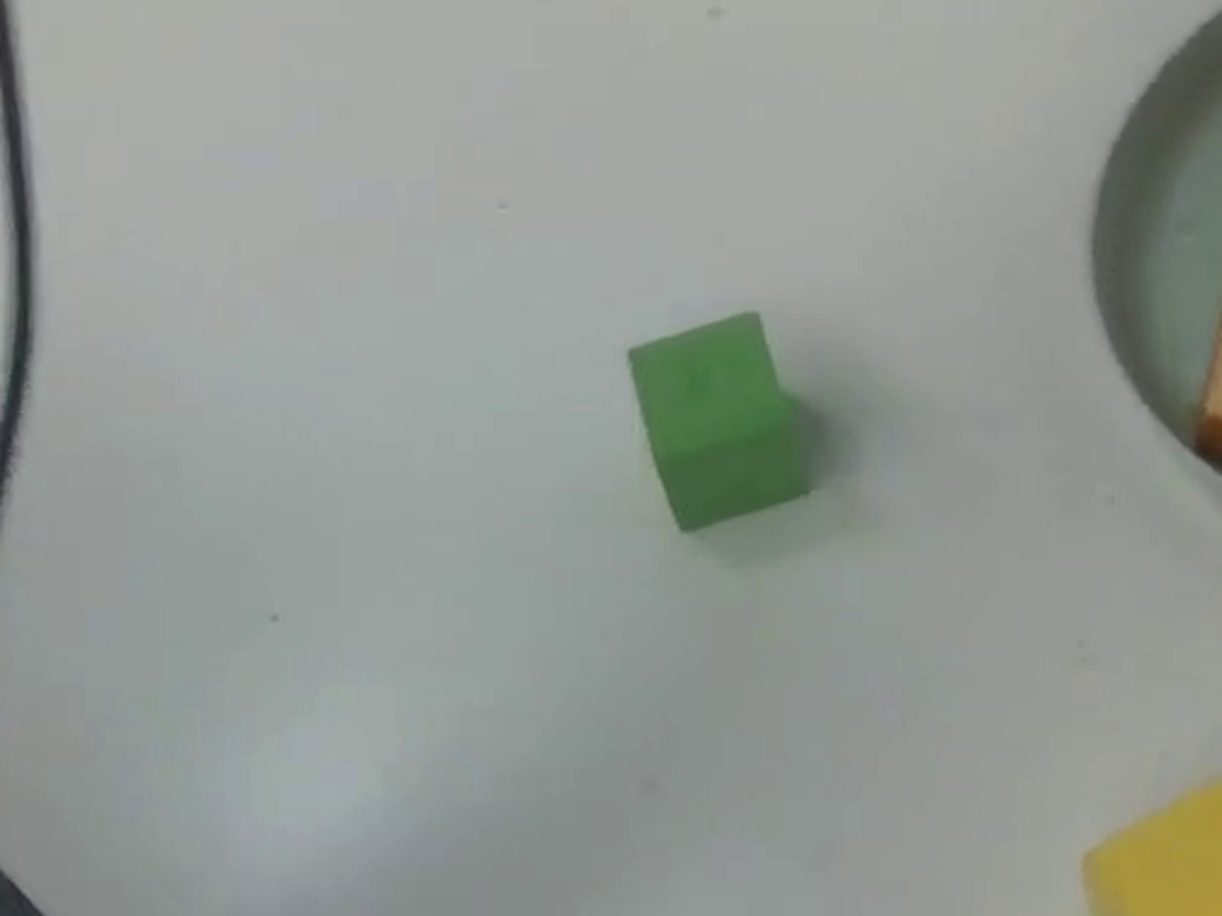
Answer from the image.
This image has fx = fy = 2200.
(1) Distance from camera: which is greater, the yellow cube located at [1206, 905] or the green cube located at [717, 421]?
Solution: The green cube.
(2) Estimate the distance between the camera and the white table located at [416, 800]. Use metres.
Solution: 0.550 m.
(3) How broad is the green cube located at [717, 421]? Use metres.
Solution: 0.037 m.
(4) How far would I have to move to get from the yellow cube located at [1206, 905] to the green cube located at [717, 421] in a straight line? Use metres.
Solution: 0.165 m.
